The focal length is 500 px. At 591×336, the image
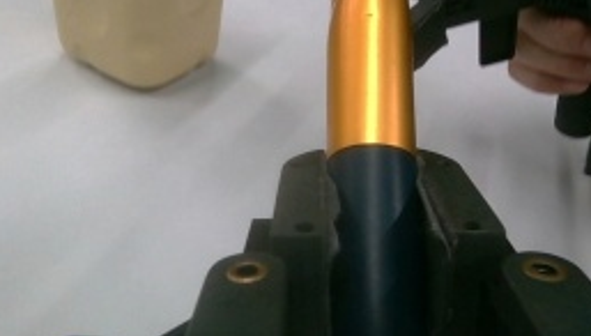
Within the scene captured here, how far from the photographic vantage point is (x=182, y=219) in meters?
0.243

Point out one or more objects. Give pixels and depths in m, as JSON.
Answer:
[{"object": "brush", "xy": [369, 58], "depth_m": 0.089}]

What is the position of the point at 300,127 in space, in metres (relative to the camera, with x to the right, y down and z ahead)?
(0.003, -0.026, 0.320)

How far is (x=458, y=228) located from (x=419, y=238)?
0.044 ft

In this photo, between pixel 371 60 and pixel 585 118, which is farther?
pixel 585 118

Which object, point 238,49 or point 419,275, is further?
point 238,49

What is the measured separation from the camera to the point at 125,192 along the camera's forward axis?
0.821ft

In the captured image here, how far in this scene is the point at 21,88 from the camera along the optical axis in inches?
11.66

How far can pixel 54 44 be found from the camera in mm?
338

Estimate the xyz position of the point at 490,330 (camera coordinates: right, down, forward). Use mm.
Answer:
(27, 22, 67)

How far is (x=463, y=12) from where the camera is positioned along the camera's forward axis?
8.40 inches

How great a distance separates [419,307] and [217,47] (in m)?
0.301

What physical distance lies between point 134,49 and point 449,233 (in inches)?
10.30

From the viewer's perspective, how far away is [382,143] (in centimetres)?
8.3

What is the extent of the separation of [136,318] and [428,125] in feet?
0.772

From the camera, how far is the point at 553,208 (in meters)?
0.307

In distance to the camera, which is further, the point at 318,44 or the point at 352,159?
the point at 318,44

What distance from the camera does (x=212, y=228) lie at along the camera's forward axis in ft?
0.797
